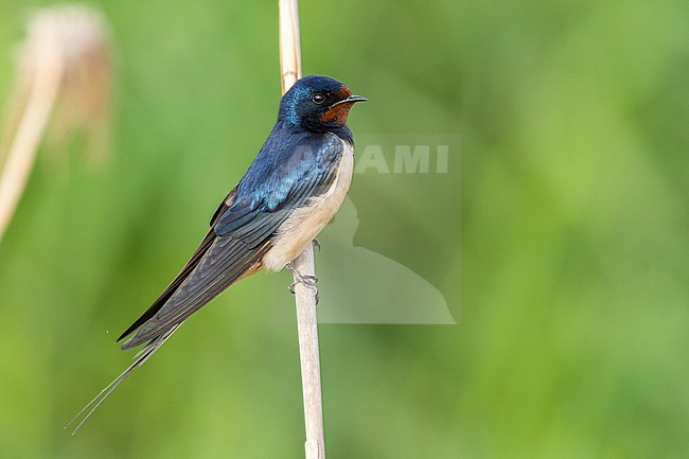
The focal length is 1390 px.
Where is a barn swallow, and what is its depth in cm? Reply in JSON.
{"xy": [261, 212], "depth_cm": 56.5}
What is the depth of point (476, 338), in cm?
67.4
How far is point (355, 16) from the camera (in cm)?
68.5
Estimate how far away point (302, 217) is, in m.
0.573
